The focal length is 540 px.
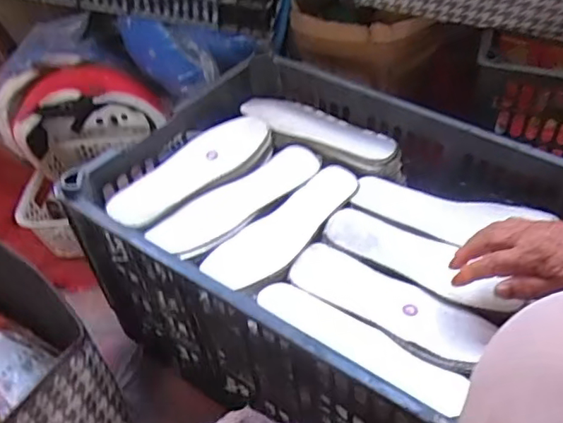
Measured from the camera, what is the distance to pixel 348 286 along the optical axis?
0.555 meters

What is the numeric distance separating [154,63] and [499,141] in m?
0.587

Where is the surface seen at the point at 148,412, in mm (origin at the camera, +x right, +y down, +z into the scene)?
(-159, 245, 704)

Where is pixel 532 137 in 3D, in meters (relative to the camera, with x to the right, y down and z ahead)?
(0.390, -0.115, 0.802)

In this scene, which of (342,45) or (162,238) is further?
(342,45)

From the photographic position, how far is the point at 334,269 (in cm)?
57.3

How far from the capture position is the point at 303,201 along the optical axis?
66.4cm

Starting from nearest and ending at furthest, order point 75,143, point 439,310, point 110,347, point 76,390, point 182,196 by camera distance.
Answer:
point 439,310 → point 76,390 → point 182,196 → point 110,347 → point 75,143

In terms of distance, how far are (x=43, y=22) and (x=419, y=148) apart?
0.729 m

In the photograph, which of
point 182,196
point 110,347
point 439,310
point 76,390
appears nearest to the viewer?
point 439,310

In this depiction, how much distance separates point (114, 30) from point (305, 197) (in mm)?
703

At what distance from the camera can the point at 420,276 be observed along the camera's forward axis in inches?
21.70

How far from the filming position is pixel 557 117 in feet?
2.463

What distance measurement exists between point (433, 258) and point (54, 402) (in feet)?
1.317

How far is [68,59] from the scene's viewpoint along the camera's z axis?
3.154 feet

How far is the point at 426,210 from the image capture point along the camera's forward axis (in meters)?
0.633

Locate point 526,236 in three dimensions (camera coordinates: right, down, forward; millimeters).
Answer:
(214, 22, 453)

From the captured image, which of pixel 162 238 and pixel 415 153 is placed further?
pixel 415 153

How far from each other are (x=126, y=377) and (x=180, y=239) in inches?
10.21

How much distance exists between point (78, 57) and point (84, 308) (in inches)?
16.68

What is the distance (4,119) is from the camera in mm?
969

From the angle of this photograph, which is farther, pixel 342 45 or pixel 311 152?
pixel 342 45

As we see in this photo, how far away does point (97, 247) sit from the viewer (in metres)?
0.648
